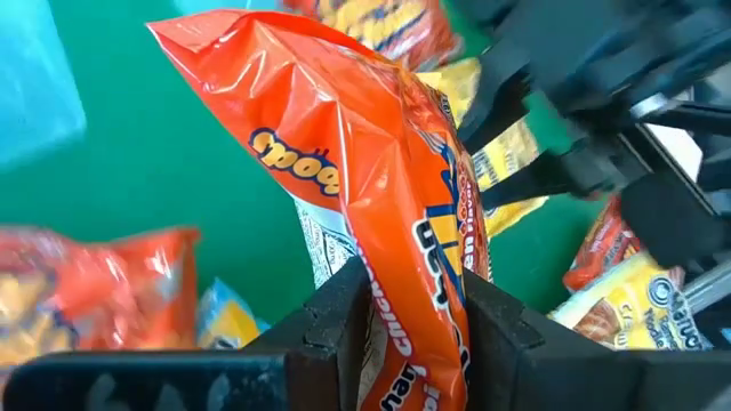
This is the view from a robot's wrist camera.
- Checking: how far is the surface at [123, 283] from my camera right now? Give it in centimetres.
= 16.9
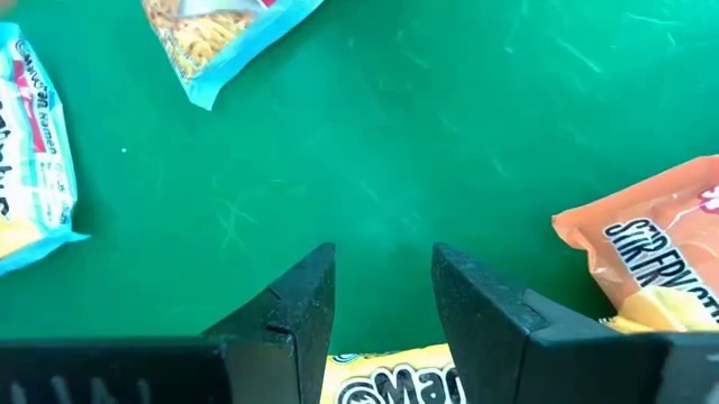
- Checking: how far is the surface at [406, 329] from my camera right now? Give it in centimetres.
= 16.1
